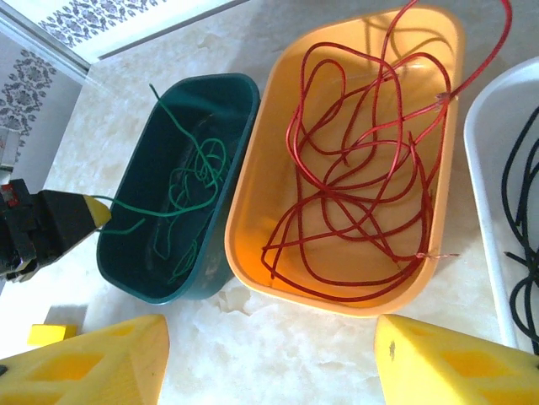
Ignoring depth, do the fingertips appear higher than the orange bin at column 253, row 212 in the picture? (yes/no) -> no
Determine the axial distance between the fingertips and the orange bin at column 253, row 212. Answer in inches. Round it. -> 8 in
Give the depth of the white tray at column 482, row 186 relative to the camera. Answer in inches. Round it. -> 8 in
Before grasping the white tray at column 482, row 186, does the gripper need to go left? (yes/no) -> no
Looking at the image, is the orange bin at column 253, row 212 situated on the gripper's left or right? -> left
